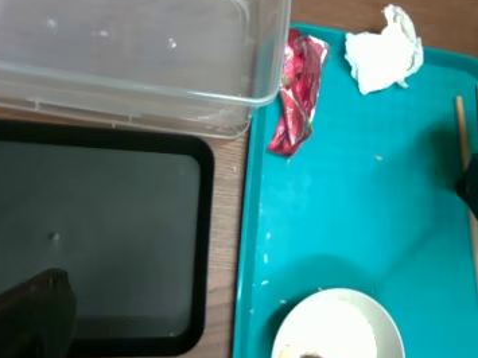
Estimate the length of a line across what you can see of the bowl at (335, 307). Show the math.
Actual size ≈ 11.0 cm
Edges: (278, 333), (399, 333)
Size in pixels = 399 − 278 = 121 px
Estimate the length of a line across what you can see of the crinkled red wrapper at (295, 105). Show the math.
Actual size ≈ 12.9 cm
Edges: (286, 155), (309, 37)
Size in pixels = √((309 − 286)² + (155 − 37)²) = 120 px
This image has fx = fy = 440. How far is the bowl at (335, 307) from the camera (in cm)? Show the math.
Depth = focal length × actual size ÷ size in pixels = 440 × 11.0 ÷ 121 = 40.0 cm
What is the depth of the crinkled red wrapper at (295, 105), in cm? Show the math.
Depth = focal length × actual size ÷ size in pixels = 440 × 12.9 ÷ 120 = 47.3 cm
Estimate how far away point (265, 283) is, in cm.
41.4
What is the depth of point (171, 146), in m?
0.422
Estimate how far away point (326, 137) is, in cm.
47.0
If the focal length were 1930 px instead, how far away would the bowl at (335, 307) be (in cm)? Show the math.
Depth = focal length × actual size ÷ size in pixels = 1930 × 11.0 ÷ 121 = 175.5 cm
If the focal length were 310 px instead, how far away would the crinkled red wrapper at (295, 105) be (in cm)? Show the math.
Depth = focal length × actual size ÷ size in pixels = 310 × 12.9 ÷ 120 = 33.3 cm
